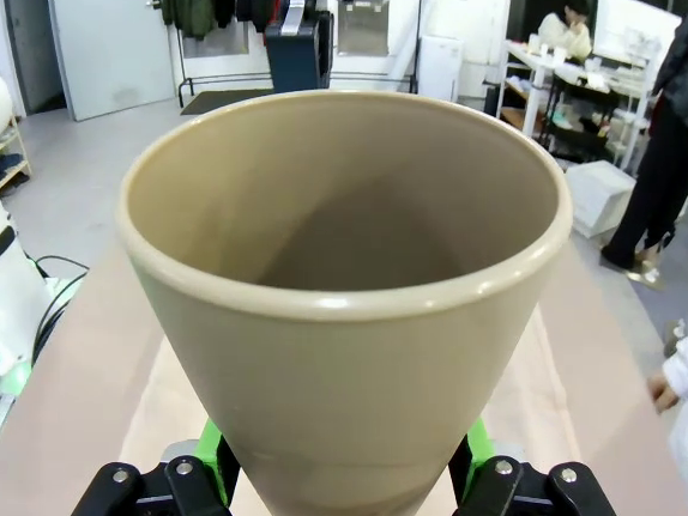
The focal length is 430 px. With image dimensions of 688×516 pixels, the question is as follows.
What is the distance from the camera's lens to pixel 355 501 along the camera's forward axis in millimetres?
91

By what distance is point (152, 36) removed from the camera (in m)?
3.28

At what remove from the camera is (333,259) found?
132 mm

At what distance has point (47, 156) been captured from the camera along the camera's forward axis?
9.549ft

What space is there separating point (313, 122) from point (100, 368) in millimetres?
346

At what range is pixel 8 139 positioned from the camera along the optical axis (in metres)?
2.37

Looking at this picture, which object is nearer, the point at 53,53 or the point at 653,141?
the point at 653,141

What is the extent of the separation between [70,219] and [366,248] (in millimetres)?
2592

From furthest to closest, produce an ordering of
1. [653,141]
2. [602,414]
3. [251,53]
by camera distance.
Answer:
[251,53] > [653,141] > [602,414]

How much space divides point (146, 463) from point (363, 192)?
25.6 centimetres

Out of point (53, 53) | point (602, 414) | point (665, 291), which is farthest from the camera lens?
point (53, 53)

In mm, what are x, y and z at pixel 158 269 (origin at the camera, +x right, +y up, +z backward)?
(-25, -1, -55)

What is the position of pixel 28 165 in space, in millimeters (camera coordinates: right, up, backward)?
(-2342, 727, -2584)

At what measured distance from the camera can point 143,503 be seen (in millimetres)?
82

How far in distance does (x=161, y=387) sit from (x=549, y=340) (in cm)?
35.0

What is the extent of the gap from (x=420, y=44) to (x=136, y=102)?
8.616 ft

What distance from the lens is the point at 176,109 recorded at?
11.450ft

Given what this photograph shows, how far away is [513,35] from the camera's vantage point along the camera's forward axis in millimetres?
3193

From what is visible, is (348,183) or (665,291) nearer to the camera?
(348,183)

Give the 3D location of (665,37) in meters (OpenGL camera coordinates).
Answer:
(1.958, 1.377, -1.872)

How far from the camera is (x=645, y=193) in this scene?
5.397 ft

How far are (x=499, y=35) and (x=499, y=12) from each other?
208 mm

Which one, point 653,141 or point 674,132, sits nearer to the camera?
point 674,132
